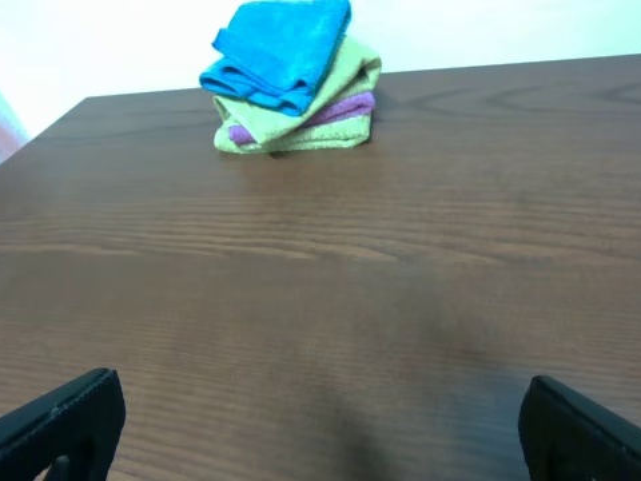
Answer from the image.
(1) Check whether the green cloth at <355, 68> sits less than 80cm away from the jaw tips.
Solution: Yes.
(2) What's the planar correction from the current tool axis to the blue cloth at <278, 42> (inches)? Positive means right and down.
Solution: [-1.6, -2.4]
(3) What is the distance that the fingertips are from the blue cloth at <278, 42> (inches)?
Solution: 16.6
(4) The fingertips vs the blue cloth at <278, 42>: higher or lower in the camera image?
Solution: Lower.
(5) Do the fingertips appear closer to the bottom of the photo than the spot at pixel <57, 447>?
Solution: No.
